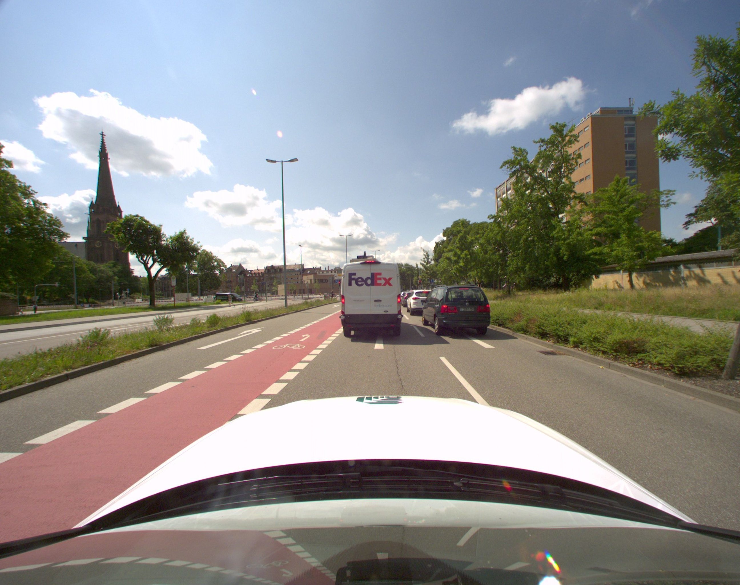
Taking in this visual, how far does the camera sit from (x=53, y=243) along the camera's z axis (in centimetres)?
3586

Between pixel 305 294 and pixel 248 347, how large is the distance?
6754cm

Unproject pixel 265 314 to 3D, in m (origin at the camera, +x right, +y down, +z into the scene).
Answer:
(-6.72, 1.41, 16.92)

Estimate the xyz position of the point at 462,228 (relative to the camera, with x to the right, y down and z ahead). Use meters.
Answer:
(5.62, -3.97, 17.78)

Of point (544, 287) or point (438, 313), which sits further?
point (544, 287)

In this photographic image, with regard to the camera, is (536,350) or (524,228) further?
(524,228)

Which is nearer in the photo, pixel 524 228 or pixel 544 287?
pixel 524 228

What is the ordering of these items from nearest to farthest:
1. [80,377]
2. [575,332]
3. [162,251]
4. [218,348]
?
[80,377]
[575,332]
[218,348]
[162,251]

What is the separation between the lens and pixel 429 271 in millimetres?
31562

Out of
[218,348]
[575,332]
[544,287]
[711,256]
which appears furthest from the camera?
[544,287]

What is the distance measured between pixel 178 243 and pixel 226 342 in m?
33.1

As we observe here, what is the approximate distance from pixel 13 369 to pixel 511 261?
102ft

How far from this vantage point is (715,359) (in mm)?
4459

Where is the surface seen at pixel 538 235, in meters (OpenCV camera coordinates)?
(15.30, -5.08, 25.89)

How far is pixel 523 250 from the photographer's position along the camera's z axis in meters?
26.3

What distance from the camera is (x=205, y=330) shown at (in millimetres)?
10666

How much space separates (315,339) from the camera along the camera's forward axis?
916 cm

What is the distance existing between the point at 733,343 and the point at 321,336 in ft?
31.3

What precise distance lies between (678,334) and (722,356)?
112 cm

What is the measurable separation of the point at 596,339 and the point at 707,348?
1.66 metres

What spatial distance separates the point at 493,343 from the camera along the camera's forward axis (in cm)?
799

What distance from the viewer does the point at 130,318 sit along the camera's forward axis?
22053mm

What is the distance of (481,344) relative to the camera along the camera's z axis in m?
7.75
